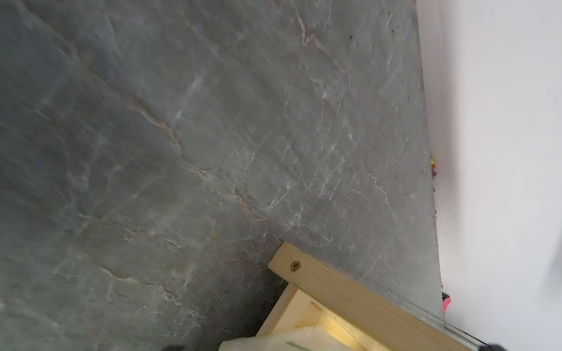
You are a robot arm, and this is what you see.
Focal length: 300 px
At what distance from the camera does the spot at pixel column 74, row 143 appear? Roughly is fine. approx. 5 in
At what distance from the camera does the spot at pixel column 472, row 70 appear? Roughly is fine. approx. 11 in
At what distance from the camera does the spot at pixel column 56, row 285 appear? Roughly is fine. approx. 5 in
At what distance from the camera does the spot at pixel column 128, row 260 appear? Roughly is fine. approx. 5 in
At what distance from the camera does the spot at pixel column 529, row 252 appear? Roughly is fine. approx. 16 in
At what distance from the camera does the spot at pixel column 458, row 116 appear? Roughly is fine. approx. 12 in
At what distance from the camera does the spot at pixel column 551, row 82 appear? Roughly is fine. approx. 9 in
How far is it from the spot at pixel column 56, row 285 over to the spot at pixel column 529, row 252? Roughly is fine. approx. 21 in
